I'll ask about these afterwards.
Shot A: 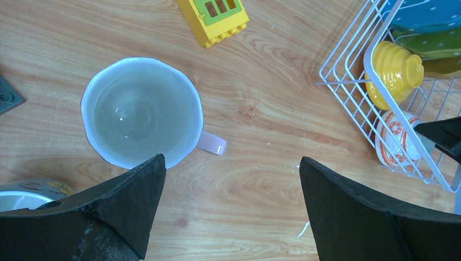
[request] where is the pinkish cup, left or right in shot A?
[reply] Left
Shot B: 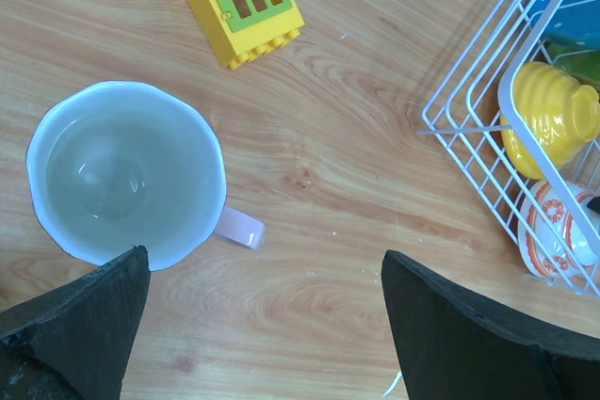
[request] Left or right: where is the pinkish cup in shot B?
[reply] Left
